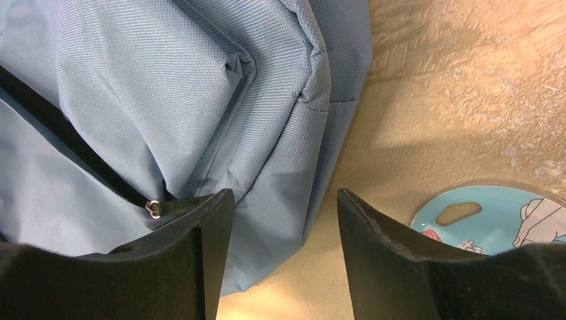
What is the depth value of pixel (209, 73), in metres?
0.120 m
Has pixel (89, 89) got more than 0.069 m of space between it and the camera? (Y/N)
Y
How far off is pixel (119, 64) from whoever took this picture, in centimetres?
13.9 cm
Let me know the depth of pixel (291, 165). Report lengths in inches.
5.6 in
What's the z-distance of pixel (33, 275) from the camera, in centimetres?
3.6 cm
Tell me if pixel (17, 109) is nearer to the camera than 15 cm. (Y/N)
N
